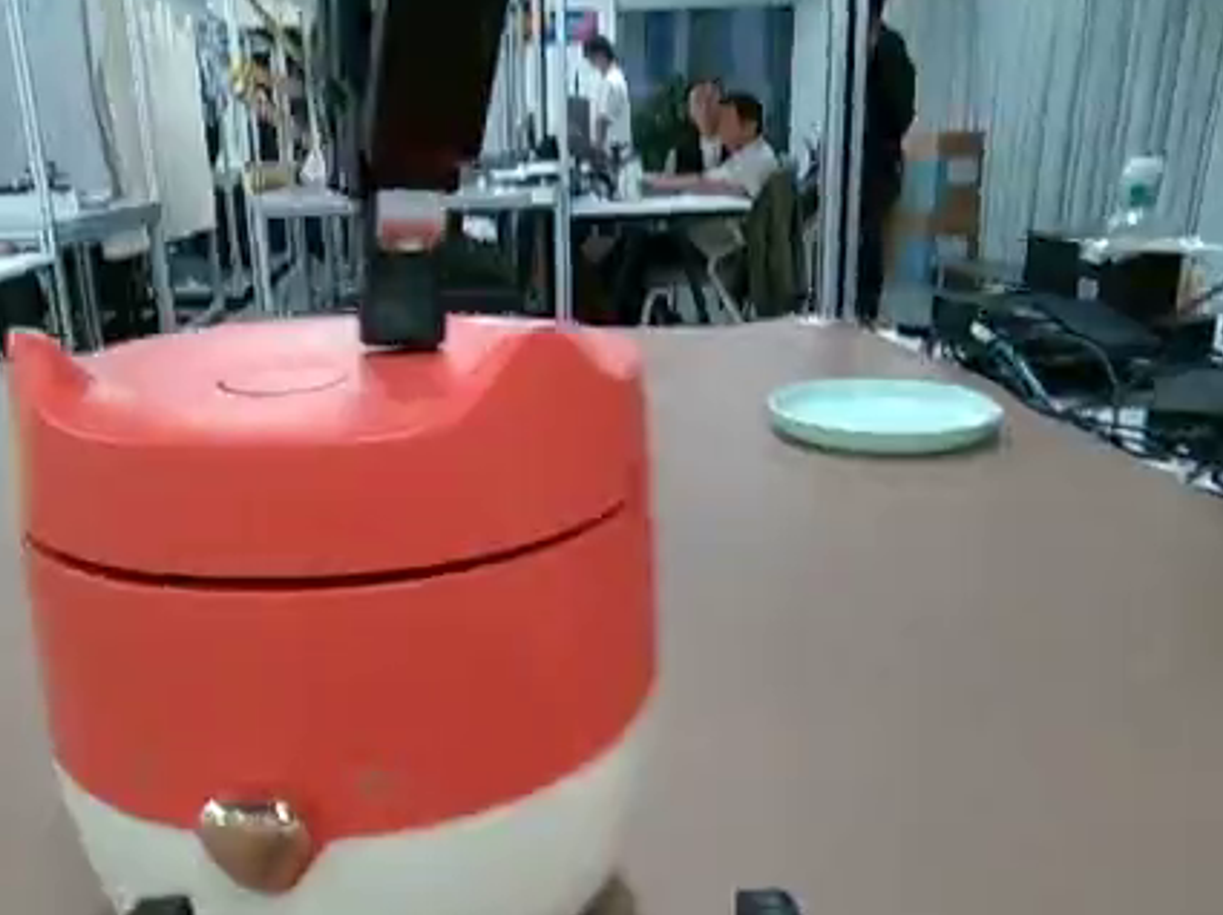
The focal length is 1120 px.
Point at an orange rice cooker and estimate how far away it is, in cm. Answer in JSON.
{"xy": [343, 576], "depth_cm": 24.5}
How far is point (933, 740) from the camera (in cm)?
45.7
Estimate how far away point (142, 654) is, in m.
0.255
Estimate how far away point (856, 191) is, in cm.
134.3
